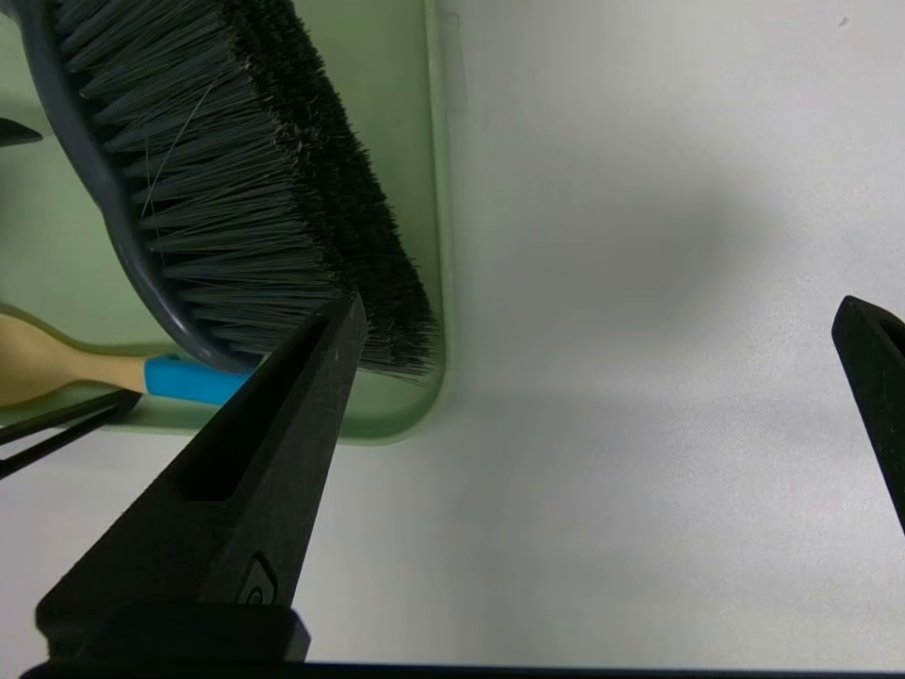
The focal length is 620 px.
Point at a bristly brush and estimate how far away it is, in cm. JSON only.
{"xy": [189, 100], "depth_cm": 16.5}
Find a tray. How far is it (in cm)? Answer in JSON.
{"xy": [25, 260], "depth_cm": 24.2}
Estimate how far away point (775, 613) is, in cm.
21.6
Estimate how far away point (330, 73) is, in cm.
20.5
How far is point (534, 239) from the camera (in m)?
0.21
